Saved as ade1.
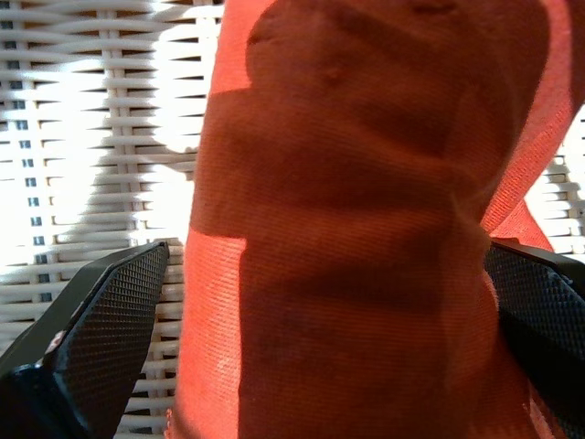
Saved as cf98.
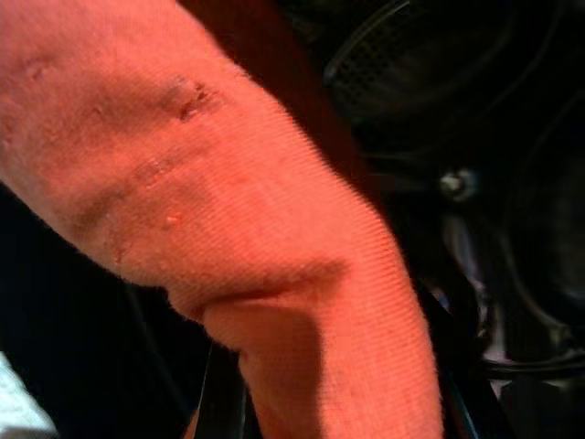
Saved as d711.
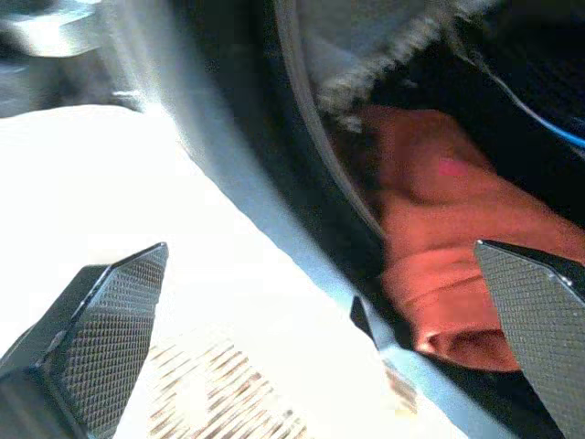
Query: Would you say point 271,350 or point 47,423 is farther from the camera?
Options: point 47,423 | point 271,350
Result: point 271,350
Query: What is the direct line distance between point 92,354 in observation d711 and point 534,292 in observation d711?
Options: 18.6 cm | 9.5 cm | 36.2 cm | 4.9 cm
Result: 9.5 cm
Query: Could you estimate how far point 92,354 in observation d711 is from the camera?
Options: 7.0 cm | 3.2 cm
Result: 7.0 cm
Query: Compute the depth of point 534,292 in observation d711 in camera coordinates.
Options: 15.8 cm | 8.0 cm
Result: 8.0 cm
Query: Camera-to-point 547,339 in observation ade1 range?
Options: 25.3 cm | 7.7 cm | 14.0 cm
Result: 7.7 cm
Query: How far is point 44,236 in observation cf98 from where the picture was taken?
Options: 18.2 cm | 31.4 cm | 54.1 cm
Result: 18.2 cm
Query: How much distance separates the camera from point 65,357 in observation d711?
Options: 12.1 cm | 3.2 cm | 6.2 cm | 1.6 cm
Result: 6.2 cm
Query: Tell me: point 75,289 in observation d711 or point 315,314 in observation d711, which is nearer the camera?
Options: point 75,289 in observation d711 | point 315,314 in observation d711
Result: point 75,289 in observation d711
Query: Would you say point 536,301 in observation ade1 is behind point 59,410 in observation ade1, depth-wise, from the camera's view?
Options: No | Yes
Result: Yes
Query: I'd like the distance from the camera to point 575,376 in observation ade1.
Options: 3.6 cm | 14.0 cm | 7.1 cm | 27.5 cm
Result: 7.1 cm
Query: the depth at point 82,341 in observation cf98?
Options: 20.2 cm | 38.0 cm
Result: 20.2 cm
